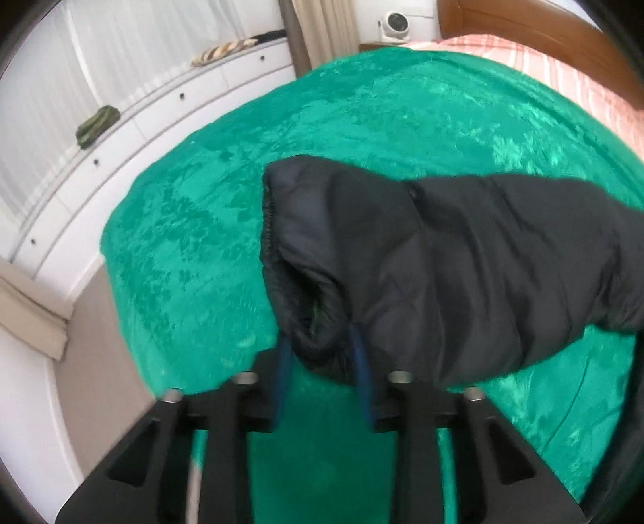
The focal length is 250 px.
1. In terms of distance to the camera, which is greater: pixel x=211, y=308 or pixel x=369, y=393?
pixel x=211, y=308
2. In terms of distance to the camera, which is greater: pixel x=253, y=90 or pixel x=192, y=404?
pixel x=253, y=90
3. In terms of distance to the camera, which is greater: pixel x=254, y=387 or pixel x=312, y=119?
pixel x=312, y=119
4. does the camera sit more than 3 centimetres from pixel x=361, y=380
(yes/no)
Yes.
5. What is the Euclidean distance between pixel x=192, y=404 and pixel x=254, y=387? [centimeters] Round it. Just the number.
2
6. Q: distance between pixel x=211, y=308 and pixel x=369, y=393? [centimeters] Round it. Just the number.
12
